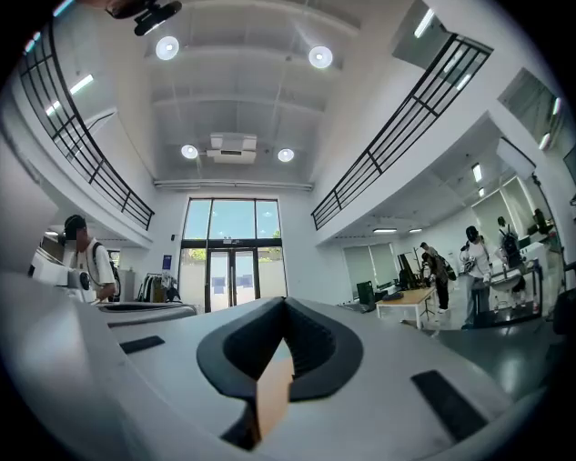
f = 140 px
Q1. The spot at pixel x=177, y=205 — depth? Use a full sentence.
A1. The spot at pixel x=177, y=205 appears at a camera distance of 3.91m.

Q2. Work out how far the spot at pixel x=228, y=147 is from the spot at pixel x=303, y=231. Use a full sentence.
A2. The distance of the spot at pixel x=228, y=147 from the spot at pixel x=303, y=231 is about 3.47m.

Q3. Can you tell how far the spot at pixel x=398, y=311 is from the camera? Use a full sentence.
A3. The camera is separated from the spot at pixel x=398, y=311 by 2.86m.

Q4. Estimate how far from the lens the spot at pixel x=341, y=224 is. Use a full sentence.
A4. The distance between the lens and the spot at pixel x=341, y=224 is 3.32m.

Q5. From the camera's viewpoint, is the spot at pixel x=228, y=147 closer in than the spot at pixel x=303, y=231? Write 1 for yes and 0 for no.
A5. 1

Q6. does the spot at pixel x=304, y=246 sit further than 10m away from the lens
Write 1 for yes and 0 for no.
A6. 0

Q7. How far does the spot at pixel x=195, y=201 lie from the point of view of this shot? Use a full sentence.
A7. The spot at pixel x=195, y=201 lies at roughly 4.35m from the camera.

